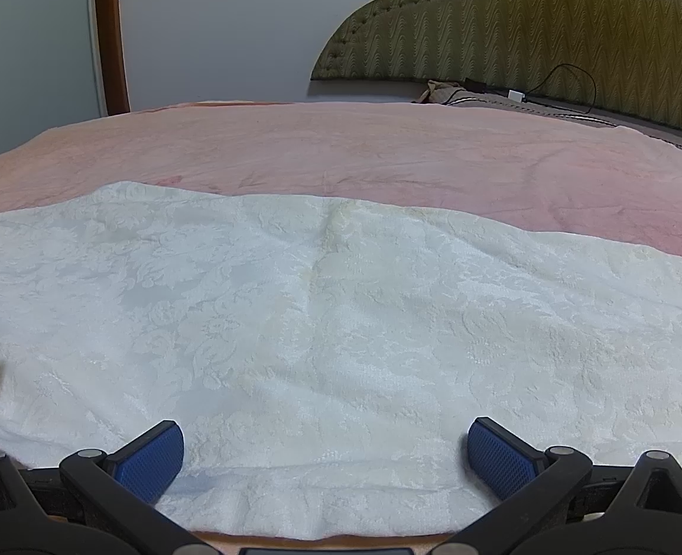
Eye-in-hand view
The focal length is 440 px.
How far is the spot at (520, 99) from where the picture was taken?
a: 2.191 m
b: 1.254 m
b: 1.254 m
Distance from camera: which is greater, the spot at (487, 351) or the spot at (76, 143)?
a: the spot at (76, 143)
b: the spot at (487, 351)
a: the spot at (76, 143)
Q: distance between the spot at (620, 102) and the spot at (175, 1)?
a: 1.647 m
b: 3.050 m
a: 1.647 m
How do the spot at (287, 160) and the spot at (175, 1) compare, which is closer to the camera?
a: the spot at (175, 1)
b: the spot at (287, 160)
b: the spot at (287, 160)
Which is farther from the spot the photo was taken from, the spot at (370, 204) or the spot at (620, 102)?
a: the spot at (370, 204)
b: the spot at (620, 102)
b: the spot at (620, 102)
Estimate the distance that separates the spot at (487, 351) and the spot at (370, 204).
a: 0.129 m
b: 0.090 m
a: 0.129 m
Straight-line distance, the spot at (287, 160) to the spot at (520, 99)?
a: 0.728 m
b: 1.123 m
b: 1.123 m
